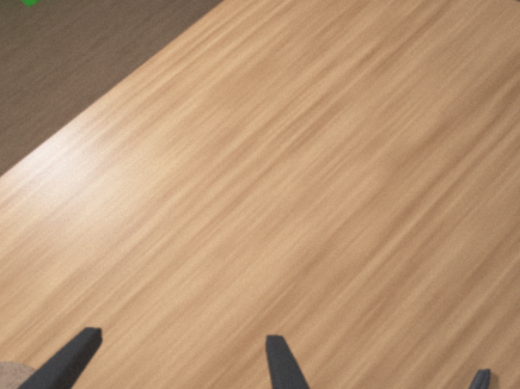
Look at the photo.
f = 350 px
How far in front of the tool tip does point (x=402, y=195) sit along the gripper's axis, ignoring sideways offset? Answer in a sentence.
For the fingertips to be even with point (x=402, y=195), the arm must advance 10.1 cm.
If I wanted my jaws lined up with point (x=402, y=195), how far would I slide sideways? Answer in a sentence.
For the fingers to line up with point (x=402, y=195), the hand should shift 12.2 cm right.
